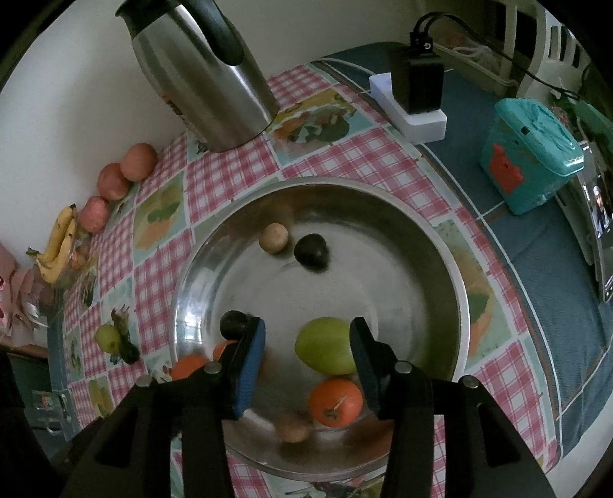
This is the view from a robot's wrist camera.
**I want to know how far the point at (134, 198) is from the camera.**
325 millimetres

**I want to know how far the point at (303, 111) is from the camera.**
258 millimetres

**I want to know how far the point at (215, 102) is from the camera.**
208 millimetres

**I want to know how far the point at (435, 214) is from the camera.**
173 millimetres

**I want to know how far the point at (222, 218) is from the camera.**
194 millimetres

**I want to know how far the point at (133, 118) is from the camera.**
278 millimetres

